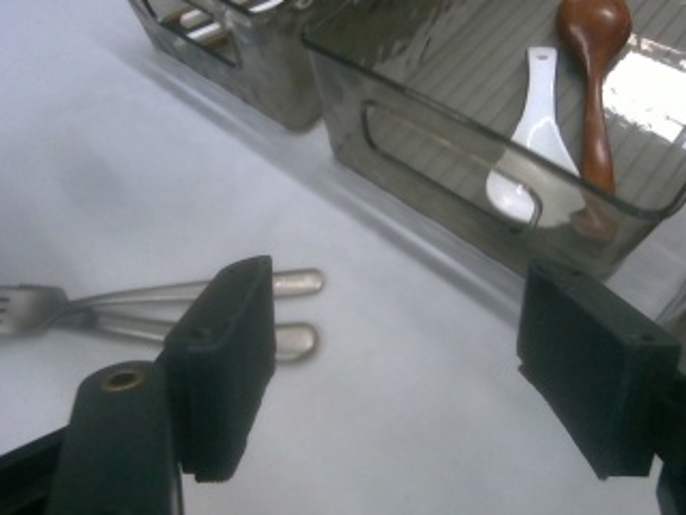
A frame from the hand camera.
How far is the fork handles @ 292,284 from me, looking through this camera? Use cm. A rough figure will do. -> Somewhere near 22 centimetres.
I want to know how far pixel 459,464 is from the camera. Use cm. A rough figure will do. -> Close to 18 centimetres.
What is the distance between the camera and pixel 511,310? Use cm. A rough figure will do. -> The camera is 21 centimetres from pixel 511,310.
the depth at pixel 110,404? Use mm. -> It's roughly 61 millimetres from the lens.
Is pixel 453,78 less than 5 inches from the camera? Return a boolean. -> false
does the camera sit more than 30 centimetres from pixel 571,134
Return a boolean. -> false
